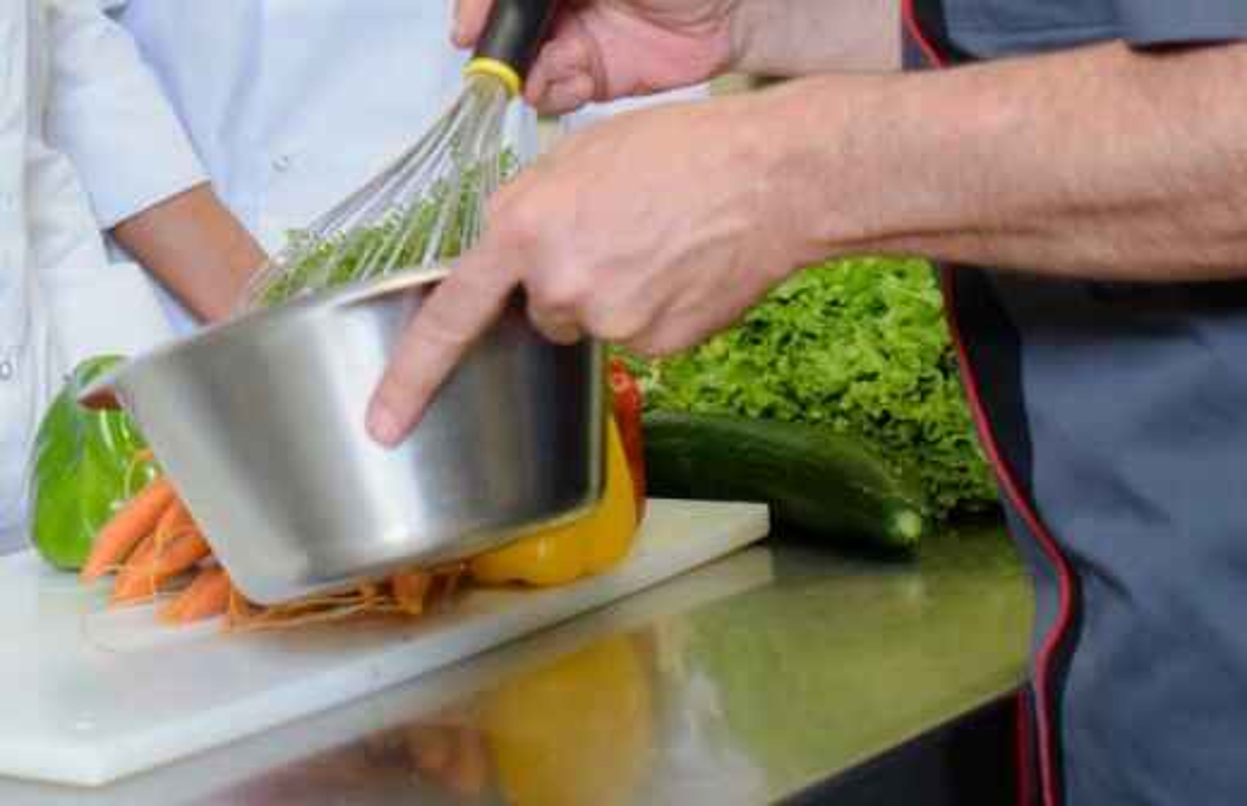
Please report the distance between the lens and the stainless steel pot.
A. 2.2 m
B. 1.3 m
B.
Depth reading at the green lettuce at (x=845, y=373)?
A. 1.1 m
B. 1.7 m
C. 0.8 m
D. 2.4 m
B.
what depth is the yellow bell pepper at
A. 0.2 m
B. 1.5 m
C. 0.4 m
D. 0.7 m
B.
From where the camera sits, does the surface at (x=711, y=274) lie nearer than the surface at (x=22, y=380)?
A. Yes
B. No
A.
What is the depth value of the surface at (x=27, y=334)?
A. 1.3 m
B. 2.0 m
B.
